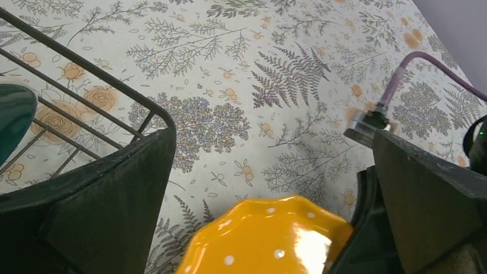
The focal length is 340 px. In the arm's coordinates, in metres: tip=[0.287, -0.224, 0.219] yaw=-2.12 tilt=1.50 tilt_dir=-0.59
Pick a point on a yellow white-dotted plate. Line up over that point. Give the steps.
Yellow white-dotted plate: pixel (275, 239)
Spot straight below the gripper: (166, 235)
Offset right in the picture: about 0.092 m
Offset up in the picture: about 0.000 m
Picture right, in the arm's axes = (cos(yaw), sin(yaw)) = (cos(-2.12), sin(-2.12)) = (-0.522, -0.853)
Picture up, in the arm's axes = (-sin(yaw), cos(yaw)) = (0.853, -0.522)
Move = offset right * picture right + offset up * picture up = 0.092 * (-0.522, -0.853) + 0.000 * (0.853, -0.522) = (-0.048, -0.078) m
Goal = tip + move = (0.287, -0.224) + (-0.048, -0.078) = (0.239, -0.302) m
Distance to move = sqrt((-0.048)^2 + (-0.078)^2) = 0.092 m
Lined up before the move (within 0.02 m)? 0.092 >= 0.02, so no
